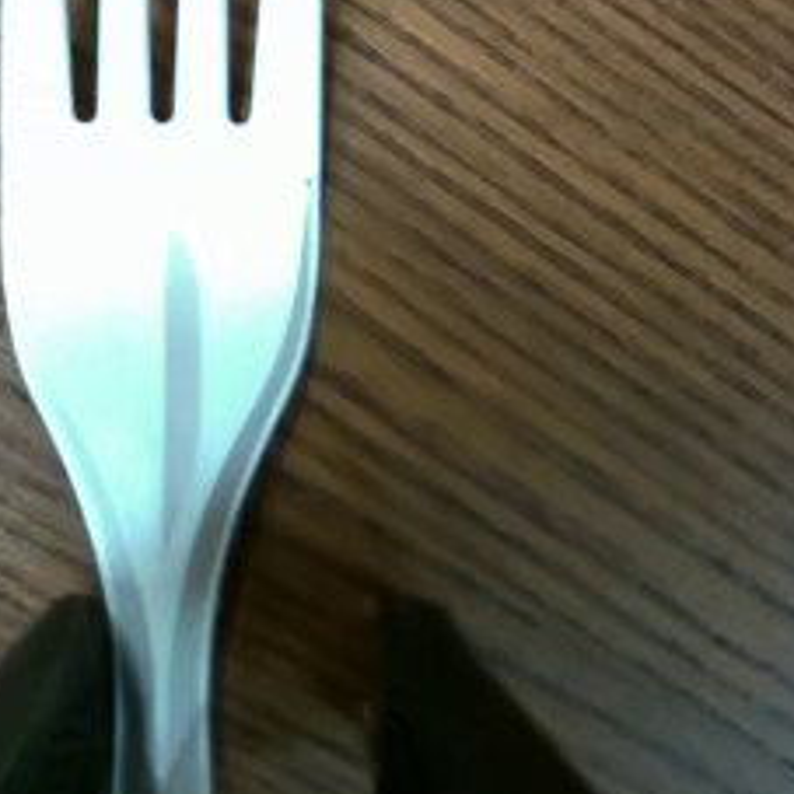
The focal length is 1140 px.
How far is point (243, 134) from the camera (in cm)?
9.8
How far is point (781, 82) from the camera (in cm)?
10.2
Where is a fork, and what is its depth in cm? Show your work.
Position in the image: (162, 211)
Opposite edges: (5, 269), (316, 269)
Apparent span = 316 − 5 = 311 px
Real span ≈ 2.7 cm
Distance = focal length × real span ÷ apparent span = 1140 × 2.7 ÷ 311 = 9.9 cm
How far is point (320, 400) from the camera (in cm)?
10.1
